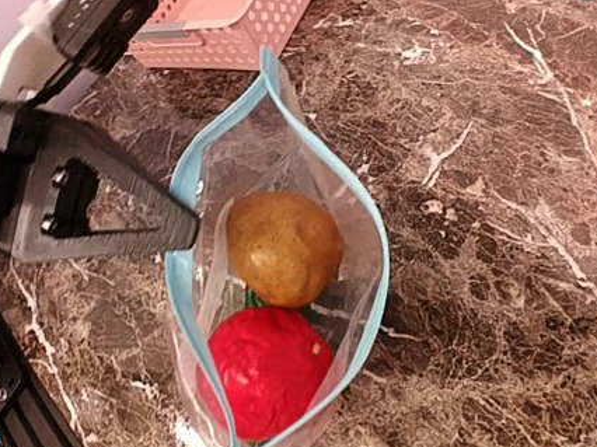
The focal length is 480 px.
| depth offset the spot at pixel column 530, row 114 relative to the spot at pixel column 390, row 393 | 0.052 m |
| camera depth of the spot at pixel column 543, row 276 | 0.295 m |
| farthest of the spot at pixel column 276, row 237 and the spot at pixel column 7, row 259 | The spot at pixel column 7, row 259 |
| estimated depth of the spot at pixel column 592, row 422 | 0.242 m |
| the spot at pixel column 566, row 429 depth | 0.246 m |
